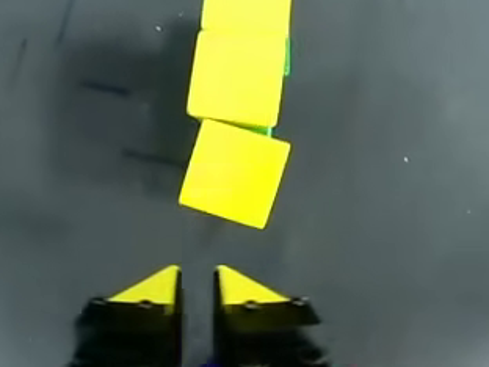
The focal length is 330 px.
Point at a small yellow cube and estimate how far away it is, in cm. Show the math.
Pixel: (235, 87)
Edges: (193, 70), (283, 83)
Size in pixels = √((283 - 193)² + (83 - 70)²) = 91 px
True size ≈ 3.1 cm
Depth = focal length × true size / size in pixels = 330 × 3.1 / 91 = 11.2 cm
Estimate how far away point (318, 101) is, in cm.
18.8
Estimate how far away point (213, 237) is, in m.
0.198
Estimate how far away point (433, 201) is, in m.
0.177
